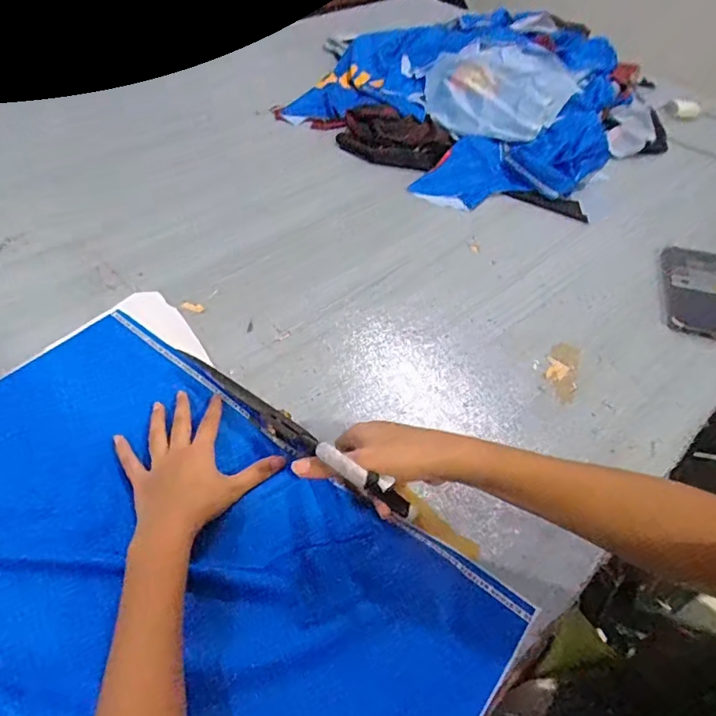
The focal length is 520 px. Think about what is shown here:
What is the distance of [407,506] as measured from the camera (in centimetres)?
42.5

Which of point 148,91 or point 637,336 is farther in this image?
point 148,91

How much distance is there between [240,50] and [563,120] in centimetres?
76.4

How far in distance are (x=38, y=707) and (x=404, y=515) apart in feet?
0.924

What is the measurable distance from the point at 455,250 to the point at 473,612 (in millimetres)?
487

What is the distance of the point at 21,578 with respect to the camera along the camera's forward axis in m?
0.400

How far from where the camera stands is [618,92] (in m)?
1.069

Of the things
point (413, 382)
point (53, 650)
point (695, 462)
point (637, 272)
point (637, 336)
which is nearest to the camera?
point (53, 650)

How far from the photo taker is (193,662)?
1.186 ft

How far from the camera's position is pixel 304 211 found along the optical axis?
2.516ft

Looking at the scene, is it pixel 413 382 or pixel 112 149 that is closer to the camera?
pixel 413 382

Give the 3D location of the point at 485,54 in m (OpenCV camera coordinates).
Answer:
(0.239, -0.568, 0.966)

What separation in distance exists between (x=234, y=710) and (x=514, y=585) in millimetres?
232

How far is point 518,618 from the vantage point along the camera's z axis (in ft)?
1.338

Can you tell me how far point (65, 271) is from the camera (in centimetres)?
64.9

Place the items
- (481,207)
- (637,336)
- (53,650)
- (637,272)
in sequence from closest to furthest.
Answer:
(53,650) → (637,336) → (637,272) → (481,207)

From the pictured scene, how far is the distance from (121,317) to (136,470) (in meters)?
0.218

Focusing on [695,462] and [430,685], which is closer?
[430,685]

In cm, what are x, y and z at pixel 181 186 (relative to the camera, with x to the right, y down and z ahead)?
(-25.9, -25.1, 75.5)

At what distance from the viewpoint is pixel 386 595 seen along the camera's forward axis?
414mm

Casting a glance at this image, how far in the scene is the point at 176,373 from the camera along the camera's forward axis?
544 millimetres

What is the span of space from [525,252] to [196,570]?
0.581 metres

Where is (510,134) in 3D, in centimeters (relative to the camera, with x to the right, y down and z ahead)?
(26.2, -38.5, 88.7)
